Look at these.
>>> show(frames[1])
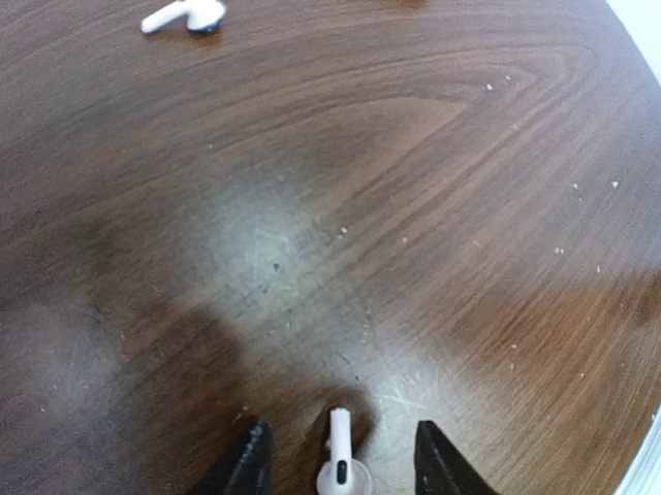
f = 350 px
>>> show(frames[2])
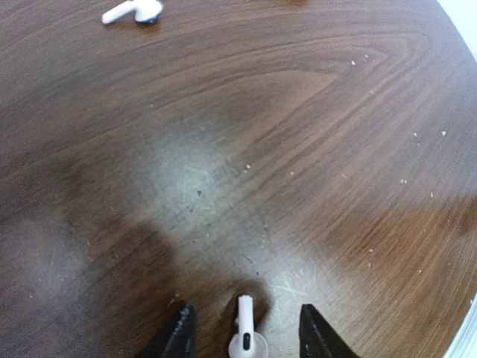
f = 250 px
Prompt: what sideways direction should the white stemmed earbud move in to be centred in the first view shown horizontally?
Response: Right.

